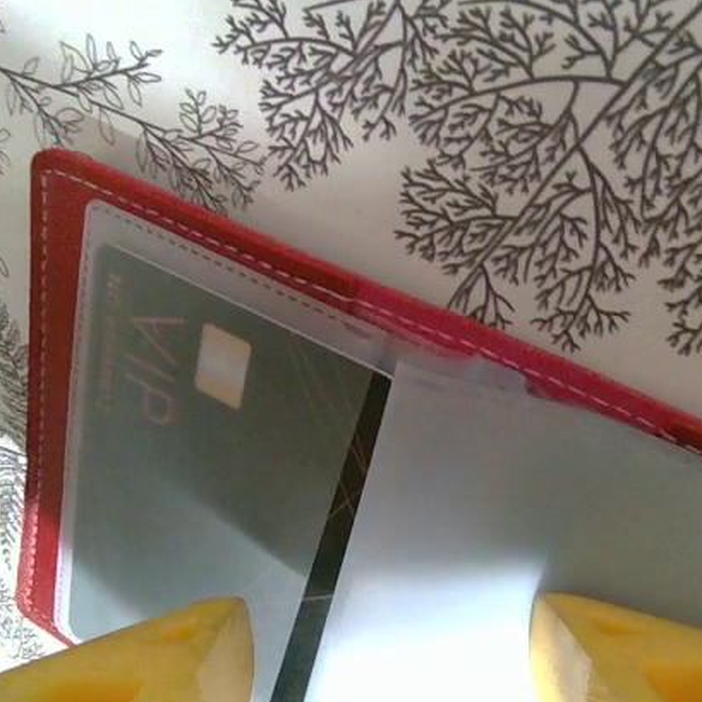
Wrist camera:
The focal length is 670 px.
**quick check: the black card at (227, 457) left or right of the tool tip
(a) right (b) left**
b

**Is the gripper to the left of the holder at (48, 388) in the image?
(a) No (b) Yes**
a

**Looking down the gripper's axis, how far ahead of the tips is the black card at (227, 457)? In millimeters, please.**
20 mm.

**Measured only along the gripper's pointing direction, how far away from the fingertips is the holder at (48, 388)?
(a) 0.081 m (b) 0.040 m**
b

